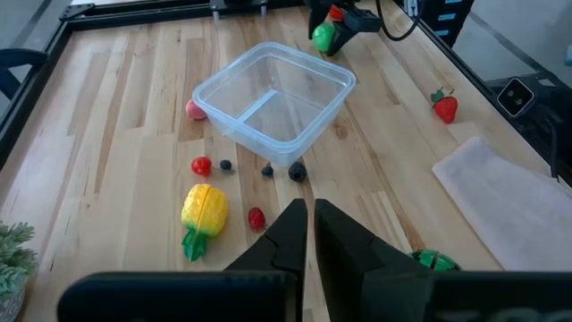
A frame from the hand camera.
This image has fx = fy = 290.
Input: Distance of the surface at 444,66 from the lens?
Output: 20.5 in.
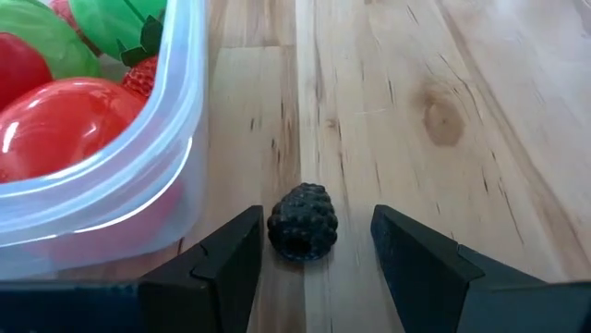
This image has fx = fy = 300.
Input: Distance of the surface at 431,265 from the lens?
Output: 2.8 in.
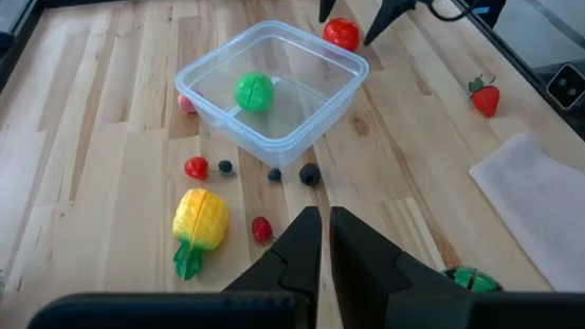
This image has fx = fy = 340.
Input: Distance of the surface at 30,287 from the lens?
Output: 12.4 in.
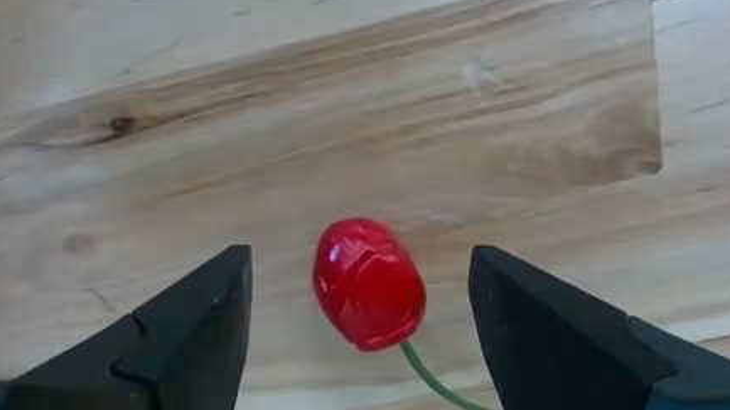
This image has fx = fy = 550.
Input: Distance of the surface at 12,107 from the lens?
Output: 4.1 in.
